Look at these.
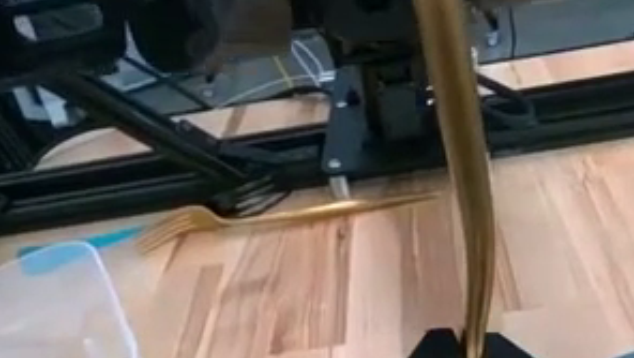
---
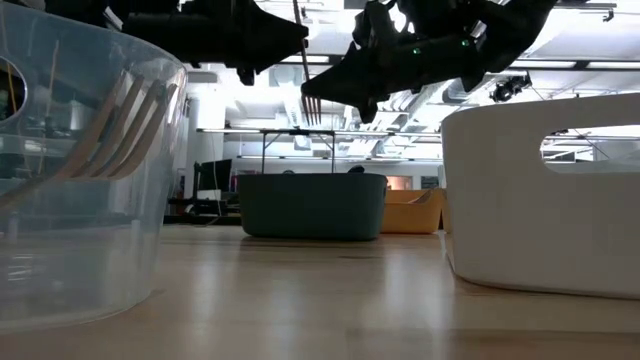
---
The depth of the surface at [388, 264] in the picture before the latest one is 43.3cm.
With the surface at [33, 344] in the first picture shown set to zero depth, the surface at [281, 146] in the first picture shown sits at 13.4cm.
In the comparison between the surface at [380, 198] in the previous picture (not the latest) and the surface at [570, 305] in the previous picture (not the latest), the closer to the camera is the surface at [570, 305] in the previous picture (not the latest).
